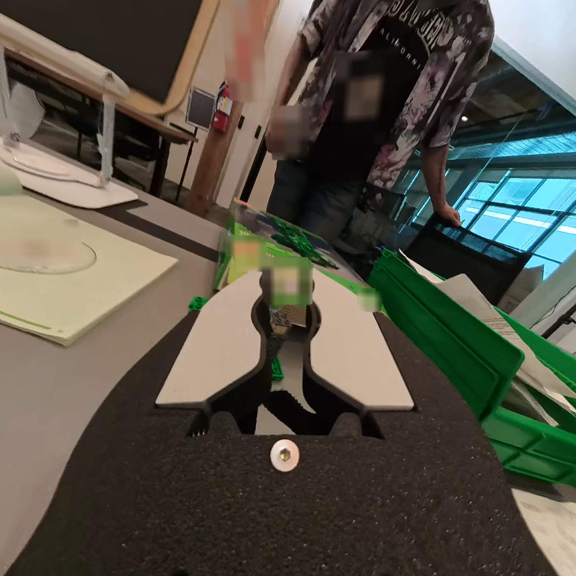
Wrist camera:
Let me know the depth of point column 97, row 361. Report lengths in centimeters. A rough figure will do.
17
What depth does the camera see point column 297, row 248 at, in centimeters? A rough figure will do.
36
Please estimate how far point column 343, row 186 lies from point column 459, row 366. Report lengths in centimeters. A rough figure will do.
88
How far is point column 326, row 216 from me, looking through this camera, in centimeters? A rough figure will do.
100
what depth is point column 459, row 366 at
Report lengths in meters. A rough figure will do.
0.23
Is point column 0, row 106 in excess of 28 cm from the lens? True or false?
True
